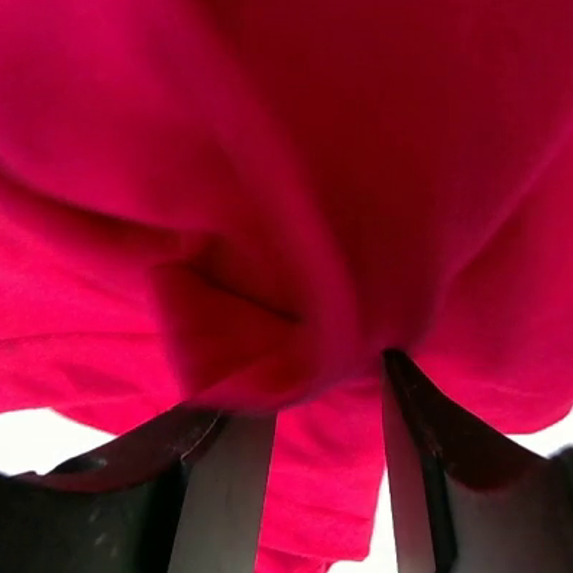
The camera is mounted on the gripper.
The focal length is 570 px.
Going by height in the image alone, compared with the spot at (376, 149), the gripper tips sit lower.
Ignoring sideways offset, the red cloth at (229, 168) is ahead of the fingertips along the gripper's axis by 11 mm.
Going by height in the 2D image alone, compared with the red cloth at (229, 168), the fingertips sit lower.
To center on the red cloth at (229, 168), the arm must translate left.
